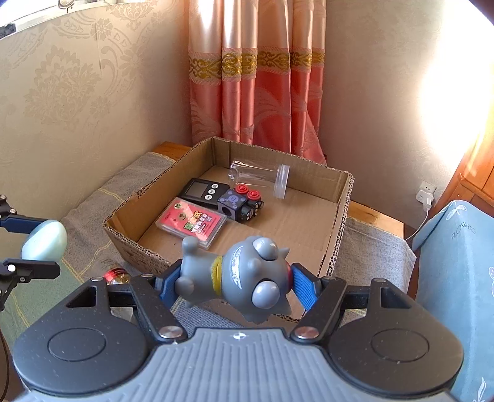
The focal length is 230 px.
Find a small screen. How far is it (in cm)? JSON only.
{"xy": [201, 188], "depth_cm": 36.8}
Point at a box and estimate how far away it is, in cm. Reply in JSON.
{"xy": [346, 197], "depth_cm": 28.0}
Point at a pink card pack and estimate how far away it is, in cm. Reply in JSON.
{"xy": [191, 222], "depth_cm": 30.8}
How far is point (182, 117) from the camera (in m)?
0.565
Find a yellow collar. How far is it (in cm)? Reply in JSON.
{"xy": [217, 275], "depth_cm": 12.0}
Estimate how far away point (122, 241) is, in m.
0.230
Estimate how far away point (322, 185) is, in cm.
35.5
